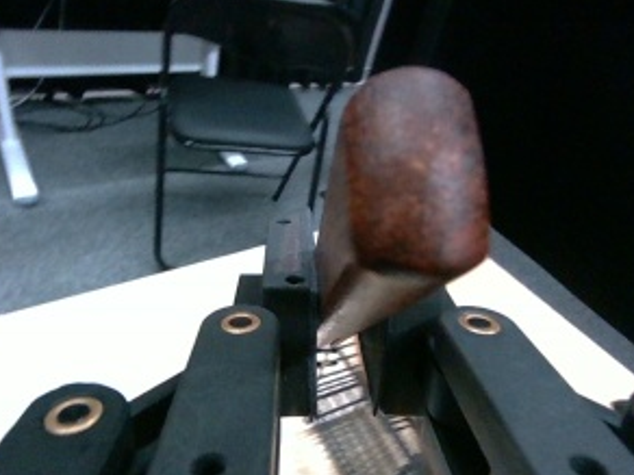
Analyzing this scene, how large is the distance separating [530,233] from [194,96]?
1032mm

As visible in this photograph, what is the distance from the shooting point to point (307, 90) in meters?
2.56

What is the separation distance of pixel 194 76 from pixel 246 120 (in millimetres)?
275

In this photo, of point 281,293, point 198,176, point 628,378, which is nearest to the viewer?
point 281,293

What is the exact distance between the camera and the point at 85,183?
1.54 metres

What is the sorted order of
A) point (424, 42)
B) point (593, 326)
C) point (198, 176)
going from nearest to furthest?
point (593, 326) < point (424, 42) < point (198, 176)

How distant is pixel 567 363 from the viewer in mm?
547

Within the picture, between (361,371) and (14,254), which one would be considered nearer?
(361,371)

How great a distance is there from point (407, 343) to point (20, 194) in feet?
5.19

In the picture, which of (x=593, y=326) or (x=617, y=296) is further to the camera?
(x=593, y=326)

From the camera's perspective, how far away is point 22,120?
1740mm

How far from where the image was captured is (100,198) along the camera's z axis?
1.50m

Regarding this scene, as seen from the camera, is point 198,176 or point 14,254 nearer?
point 14,254

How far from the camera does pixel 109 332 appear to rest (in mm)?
428

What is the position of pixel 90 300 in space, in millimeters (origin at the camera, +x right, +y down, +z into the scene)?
(-224, 62, 451)

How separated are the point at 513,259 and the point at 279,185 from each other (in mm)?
840

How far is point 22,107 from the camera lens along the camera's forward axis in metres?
1.81

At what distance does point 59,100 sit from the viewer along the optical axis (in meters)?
1.92

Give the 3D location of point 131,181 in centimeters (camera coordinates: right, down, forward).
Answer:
(-64.7, -19.6, 160.1)

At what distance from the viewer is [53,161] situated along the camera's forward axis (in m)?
1.59

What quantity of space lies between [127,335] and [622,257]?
1214 mm

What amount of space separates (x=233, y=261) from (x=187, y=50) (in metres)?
1.51

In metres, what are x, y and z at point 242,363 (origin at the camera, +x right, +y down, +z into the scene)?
(-0.010, 0.017, 0.064)
